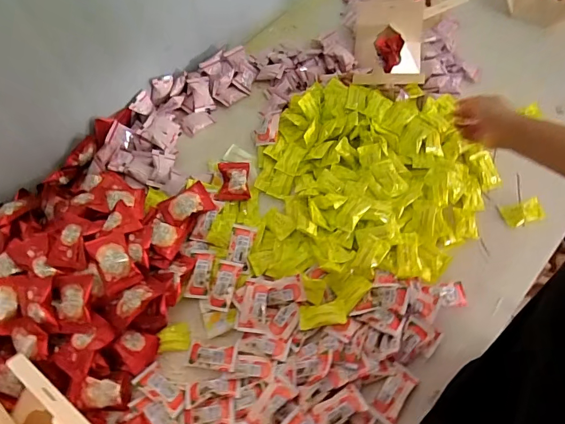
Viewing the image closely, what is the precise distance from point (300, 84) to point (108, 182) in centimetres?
40.1

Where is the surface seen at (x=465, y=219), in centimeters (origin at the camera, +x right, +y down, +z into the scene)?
(28.9, 1.2, 64.9)

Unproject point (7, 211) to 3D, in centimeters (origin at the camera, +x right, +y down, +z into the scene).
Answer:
(-41.0, -0.1, 61.4)

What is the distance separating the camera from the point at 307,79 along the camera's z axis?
79.7cm

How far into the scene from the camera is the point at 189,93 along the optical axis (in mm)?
776

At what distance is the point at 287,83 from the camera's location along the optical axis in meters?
0.785

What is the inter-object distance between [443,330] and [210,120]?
531 mm

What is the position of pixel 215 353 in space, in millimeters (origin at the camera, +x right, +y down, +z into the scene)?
(-93, 197, 574)

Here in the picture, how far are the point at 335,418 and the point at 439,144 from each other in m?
0.461

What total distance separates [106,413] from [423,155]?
0.605 metres

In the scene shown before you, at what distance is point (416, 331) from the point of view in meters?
0.567

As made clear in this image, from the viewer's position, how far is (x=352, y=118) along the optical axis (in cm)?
71.3

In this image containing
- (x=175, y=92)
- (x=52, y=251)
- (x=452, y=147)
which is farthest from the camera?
(x=175, y=92)

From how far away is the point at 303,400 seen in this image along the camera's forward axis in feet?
1.758

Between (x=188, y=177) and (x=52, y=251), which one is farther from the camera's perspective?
(x=188, y=177)

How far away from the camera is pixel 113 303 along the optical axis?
0.582 m

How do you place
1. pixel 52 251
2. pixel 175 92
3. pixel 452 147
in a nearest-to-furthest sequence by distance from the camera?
1. pixel 52 251
2. pixel 452 147
3. pixel 175 92

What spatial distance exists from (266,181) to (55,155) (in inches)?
13.81

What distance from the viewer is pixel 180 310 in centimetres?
61.3

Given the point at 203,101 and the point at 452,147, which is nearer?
the point at 452,147

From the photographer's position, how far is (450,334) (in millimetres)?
581

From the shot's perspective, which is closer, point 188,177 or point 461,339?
point 461,339

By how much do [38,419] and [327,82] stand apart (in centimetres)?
67.8
